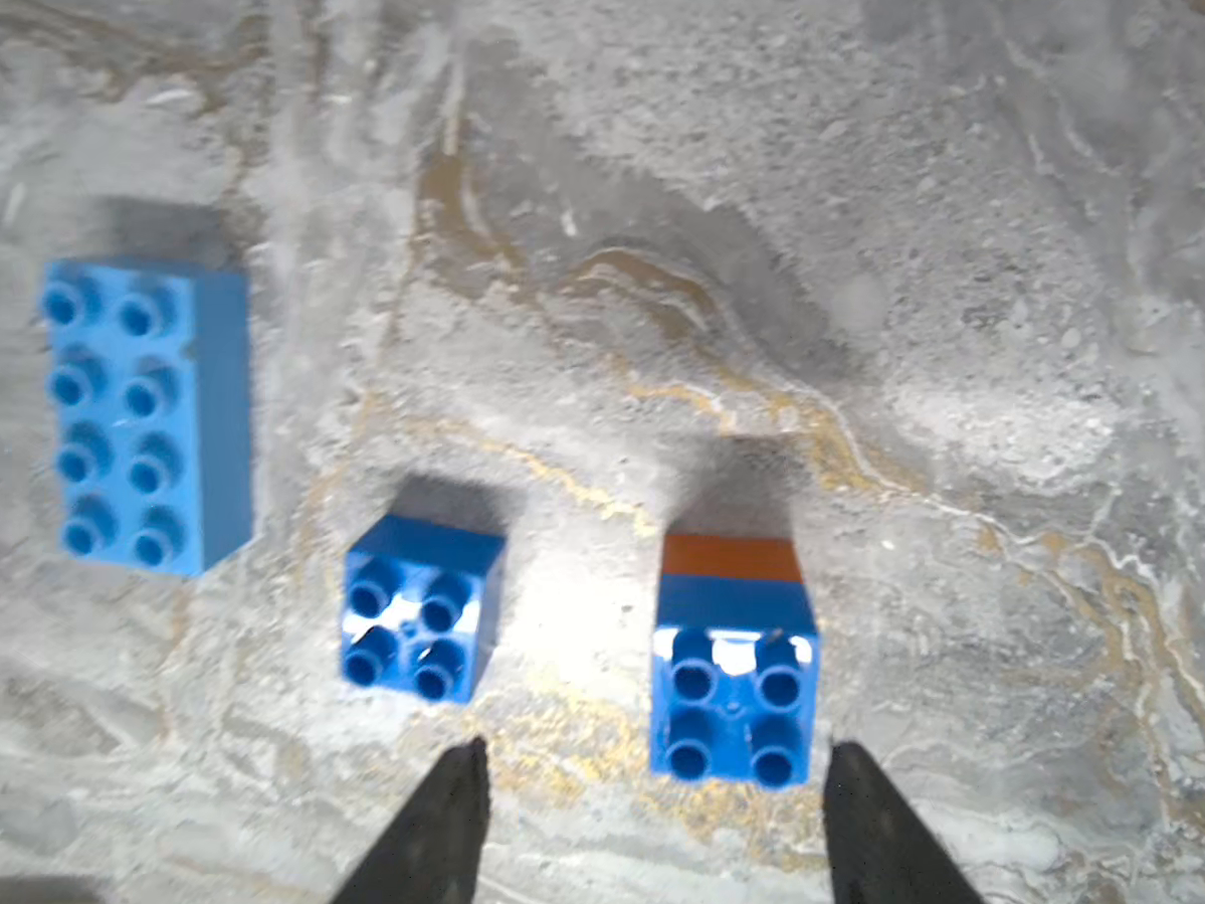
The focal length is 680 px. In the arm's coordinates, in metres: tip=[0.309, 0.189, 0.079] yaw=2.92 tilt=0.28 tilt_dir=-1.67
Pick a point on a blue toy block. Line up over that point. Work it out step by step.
Blue toy block: pixel (733, 699)
Where the gripper would land: (669, 664)
Gap right in the image: about 0.012 m
Gap up in the image: about -0.009 m
Image right, in the arm's axes = (cos(yaw), sin(yaw)) = (cos(2.92), sin(2.92)) = (-0.976, 0.220)
Image up, in the arm's axes = (-sin(yaw), cos(yaw)) = (-0.220, -0.976)
Move = gap right * image right + gap up * image up = 0.012 * (-0.976, 0.220) + (-0.009) * (-0.220, -0.976) = (-0.010, 0.011) m
Goal = tip + move = (0.309, 0.189) + (-0.010, 0.011) = (0.299, 0.200) m
Distance to move = sqrt((-0.010)^2 + 0.011^2) = 0.015 m
Already lined up (within 0.02 m)? 0.015 < 0.02, so yes
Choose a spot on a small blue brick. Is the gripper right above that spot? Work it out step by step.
Small blue brick: pixel (420, 611)
Where the gripper would land: (669, 664)
Gap right in the image: about -0.054 m
Gap up in the image: about -0.002 m
Image right, in the arm's axes = (cos(yaw), sin(yaw)) = (cos(2.92), sin(2.92)) = (-0.976, 0.220)
Image up, in the arm's axes = (-sin(yaw), cos(yaw)) = (-0.220, -0.976)
Move = gap right * image right + gap up * image up = -0.054 * (-0.976, 0.220) + (-0.002) * (-0.220, -0.976) = (0.053, -0.010) m
Goal = tip + move = (0.309, 0.189) + (0.053, -0.010) = (0.362, 0.179) m
Distance to move = sqrt(0.053^2 + (-0.010)^2) = 0.054 m
Lined up (within 0.02 m)? 0.054 >= 0.02, so no
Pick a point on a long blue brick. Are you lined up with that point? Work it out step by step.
Long blue brick: pixel (145, 418)
Where the gripper would land: (669, 664)
Gap right in the image: about -0.110 m
Gap up in the image: about 0.038 m
Image right, in the arm's axes = (cos(yaw), sin(yaw)) = (cos(2.92), sin(2.92)) = (-0.976, 0.220)
Image up, in the arm's axes = (-sin(yaw), cos(yaw)) = (-0.220, -0.976)
Move = gap right * image right + gap up * image up = -0.110 * (-0.976, 0.220) + 0.038 * (-0.220, -0.976) = (0.099, -0.061) m
Goal = tip + move = (0.309, 0.189) + (0.099, -0.061) = (0.408, 0.128) m
Distance to move = sqrt(0.099^2 + (-0.061)^2) = 0.116 m
Lined up (within 0.02 m)? 0.116 >= 0.02, so no
